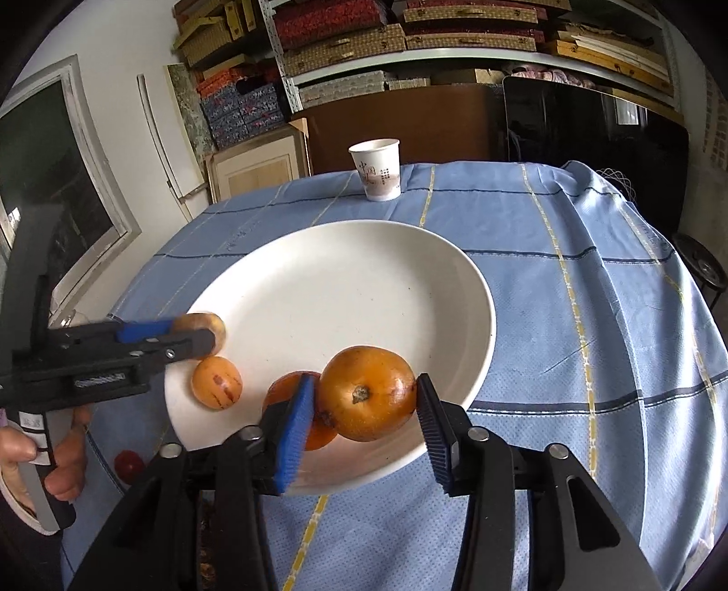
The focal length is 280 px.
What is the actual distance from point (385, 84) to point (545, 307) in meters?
1.21

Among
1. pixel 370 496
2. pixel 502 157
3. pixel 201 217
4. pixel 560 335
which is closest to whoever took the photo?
pixel 370 496

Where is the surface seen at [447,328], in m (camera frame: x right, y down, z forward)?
(0.058, 0.013, 0.192)

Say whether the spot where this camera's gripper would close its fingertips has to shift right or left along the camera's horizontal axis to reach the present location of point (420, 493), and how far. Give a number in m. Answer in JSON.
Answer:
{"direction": "right", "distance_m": 0.029}

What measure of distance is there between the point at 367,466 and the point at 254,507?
81mm

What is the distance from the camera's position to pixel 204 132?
1.20 m

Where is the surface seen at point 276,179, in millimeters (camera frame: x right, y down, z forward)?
(-431, -631, 1201)

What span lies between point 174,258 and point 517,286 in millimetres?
539

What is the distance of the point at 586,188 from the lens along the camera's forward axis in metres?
0.30

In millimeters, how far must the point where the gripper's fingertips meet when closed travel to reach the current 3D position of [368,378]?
20

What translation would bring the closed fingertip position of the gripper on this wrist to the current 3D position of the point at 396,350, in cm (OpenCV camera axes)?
(2.0, -0.8, 6.7)

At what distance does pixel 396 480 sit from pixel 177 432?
0.14 metres

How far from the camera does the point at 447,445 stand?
70mm

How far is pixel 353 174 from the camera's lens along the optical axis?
495 mm

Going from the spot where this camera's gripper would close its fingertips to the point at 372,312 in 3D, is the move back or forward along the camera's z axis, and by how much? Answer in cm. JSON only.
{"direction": "forward", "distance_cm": 9.9}

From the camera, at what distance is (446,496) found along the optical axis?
124 mm

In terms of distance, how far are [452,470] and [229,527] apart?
0.06m

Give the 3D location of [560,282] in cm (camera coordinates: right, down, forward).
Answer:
(17.8, -2.6, 21.1)

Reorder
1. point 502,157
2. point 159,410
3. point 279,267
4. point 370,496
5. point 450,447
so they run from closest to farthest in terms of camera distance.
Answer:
1. point 450,447
2. point 370,496
3. point 159,410
4. point 279,267
5. point 502,157

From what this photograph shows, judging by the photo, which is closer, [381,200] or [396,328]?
[396,328]

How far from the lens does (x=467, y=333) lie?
6.79 inches

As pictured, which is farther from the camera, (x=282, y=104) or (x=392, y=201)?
(x=282, y=104)

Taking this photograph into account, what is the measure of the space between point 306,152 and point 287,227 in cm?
93.6

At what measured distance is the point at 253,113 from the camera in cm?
112.9

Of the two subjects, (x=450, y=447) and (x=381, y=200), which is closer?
(x=450, y=447)

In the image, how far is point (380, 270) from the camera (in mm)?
259

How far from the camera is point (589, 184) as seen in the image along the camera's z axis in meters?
0.30
